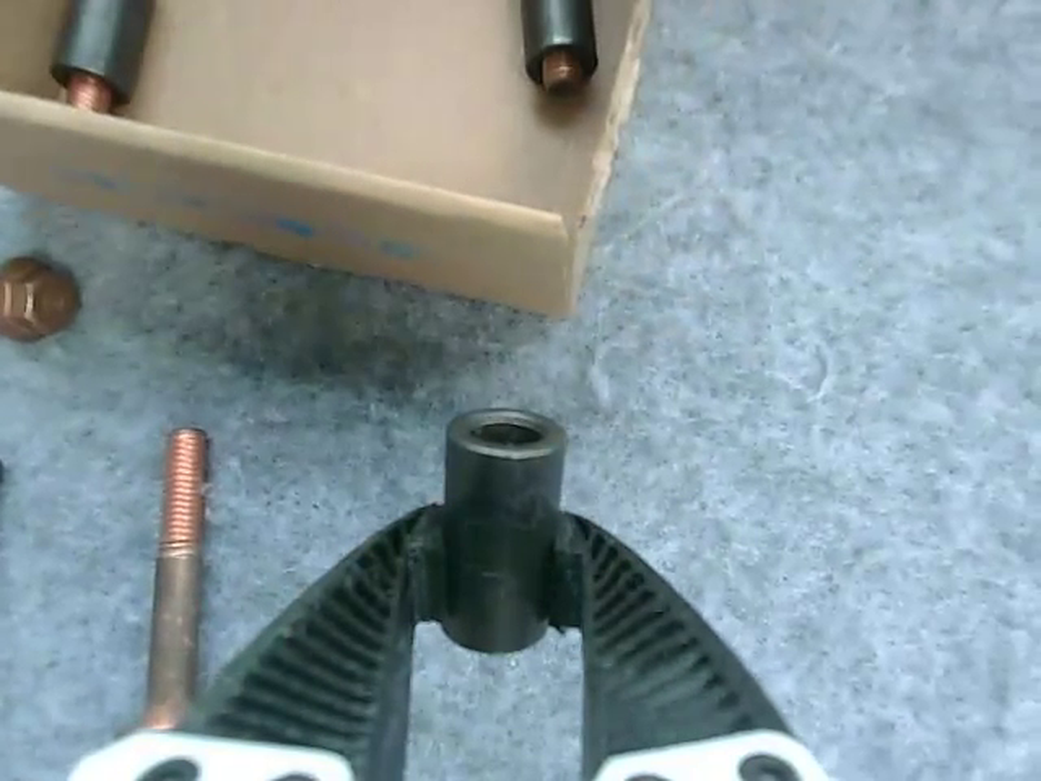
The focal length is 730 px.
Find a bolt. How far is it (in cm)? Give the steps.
Pixel: (38, 292)
Endpoints: (39, 261), (39, 337)
Apparent size = 337 - 261 = 76 px
True size: about 1.9 cm
Depth = focal length * true size / apparent size = 730 * 1.9 / 76 = 18.2 cm
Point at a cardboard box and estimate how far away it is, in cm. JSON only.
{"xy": [363, 137], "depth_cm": 19.3}
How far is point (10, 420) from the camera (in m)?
0.184
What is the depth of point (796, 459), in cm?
17.2
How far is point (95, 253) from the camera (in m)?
0.192
